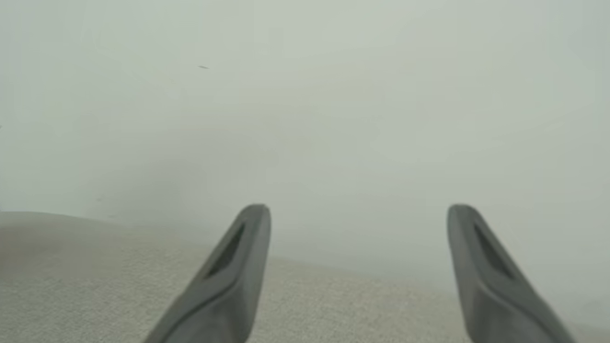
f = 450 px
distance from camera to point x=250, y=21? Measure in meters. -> 0.572
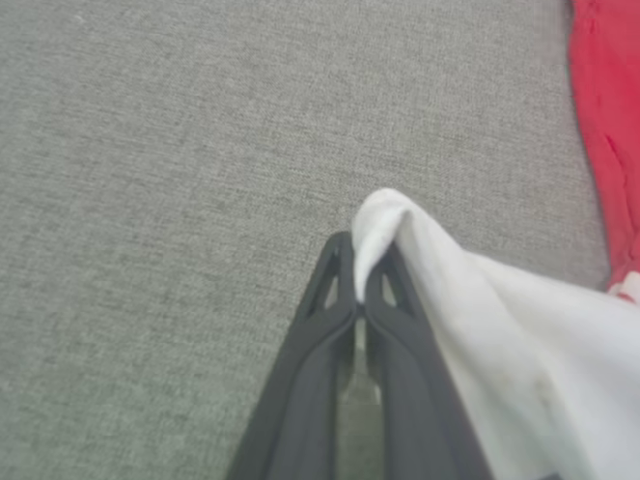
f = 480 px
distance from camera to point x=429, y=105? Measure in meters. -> 0.178
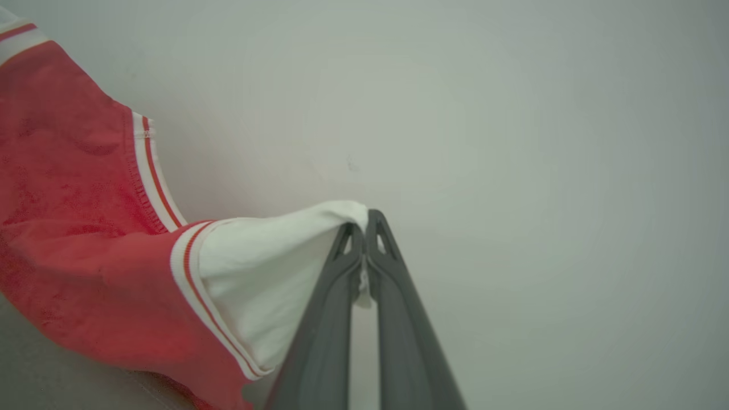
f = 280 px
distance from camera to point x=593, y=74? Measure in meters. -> 0.204
